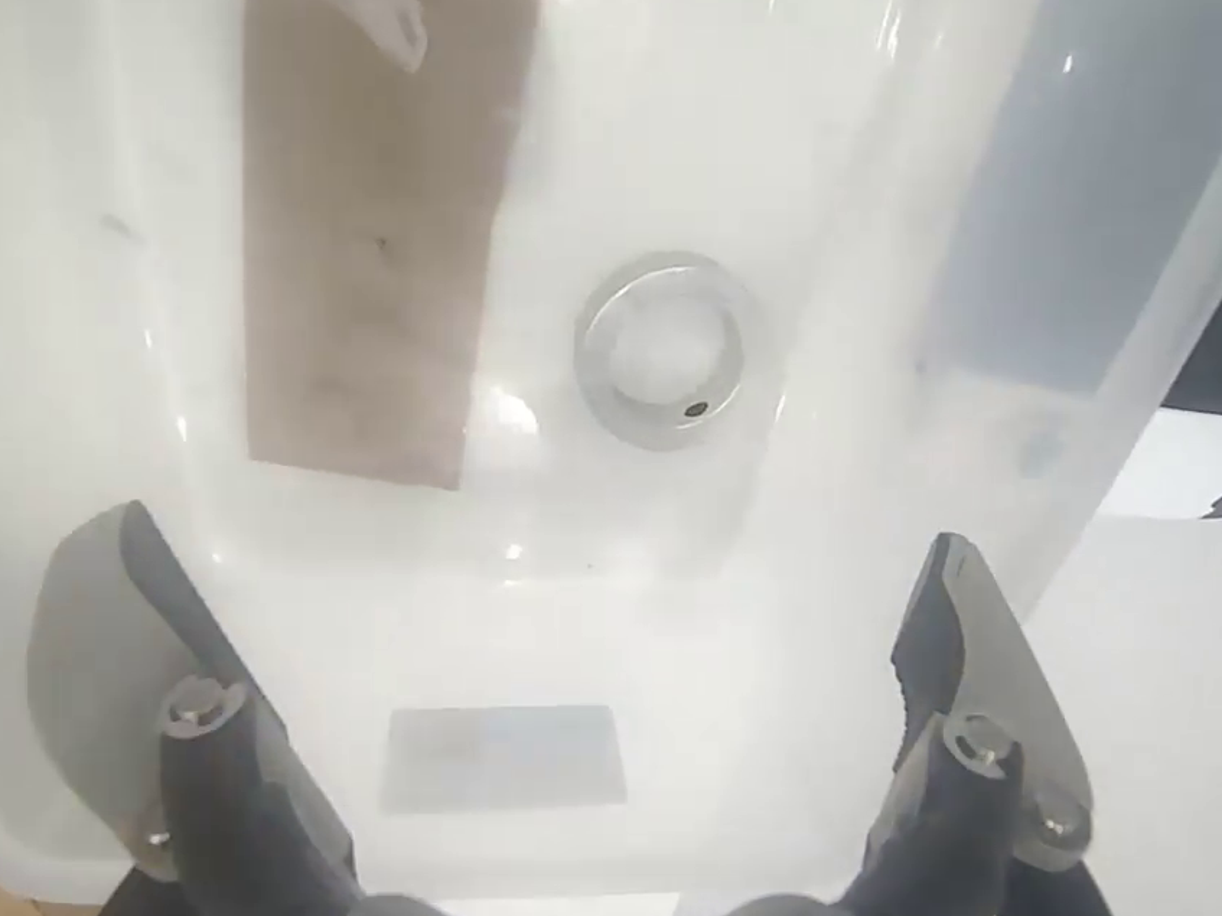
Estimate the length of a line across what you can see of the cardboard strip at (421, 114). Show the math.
Physical span ≈ 6.4 cm
Edge pixels: (241, 105), (519, 119)
Apparent span = √((519 - 241)² + (119 - 105)²) = 278 px
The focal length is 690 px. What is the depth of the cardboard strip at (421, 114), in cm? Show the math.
Depth = focal length × physical span / apparent span = 690 × 6.4 / 278 = 15.9 cm
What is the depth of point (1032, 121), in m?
0.166
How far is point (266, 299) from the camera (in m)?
0.178
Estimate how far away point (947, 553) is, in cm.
11.2
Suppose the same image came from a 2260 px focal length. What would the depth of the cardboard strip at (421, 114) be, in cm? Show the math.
Depth = focal length × physical span / apparent span = 2260 × 6.4 / 278 = 52.0 cm
